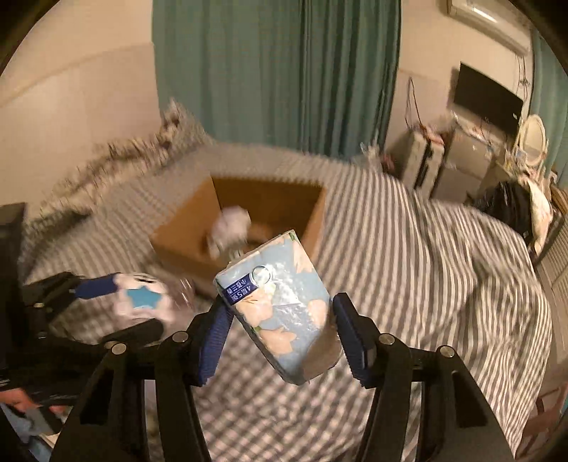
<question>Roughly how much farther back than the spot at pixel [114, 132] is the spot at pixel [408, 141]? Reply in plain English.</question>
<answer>The spot at pixel [408, 141] is more remote from the camera than the spot at pixel [114, 132] by 1117mm.</answer>
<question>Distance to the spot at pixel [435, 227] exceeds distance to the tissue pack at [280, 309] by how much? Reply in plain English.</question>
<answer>Along the optical axis, the spot at pixel [435, 227] is offset behind the tissue pack at [280, 309] by 323mm.</answer>
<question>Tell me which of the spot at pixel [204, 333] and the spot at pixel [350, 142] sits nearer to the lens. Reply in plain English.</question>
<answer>Of the spot at pixel [204, 333] and the spot at pixel [350, 142], the shallower in depth is the spot at pixel [204, 333].</answer>
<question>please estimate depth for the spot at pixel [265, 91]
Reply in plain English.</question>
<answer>From where the picture was taken, the spot at pixel [265, 91] is about 1396mm away.</answer>
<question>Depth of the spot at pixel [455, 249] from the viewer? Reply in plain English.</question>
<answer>The spot at pixel [455, 249] is at a depth of 369mm.</answer>
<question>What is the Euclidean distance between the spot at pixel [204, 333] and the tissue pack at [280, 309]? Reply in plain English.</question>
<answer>The actual distance between the spot at pixel [204, 333] and the tissue pack at [280, 309] is close to 37mm.</answer>
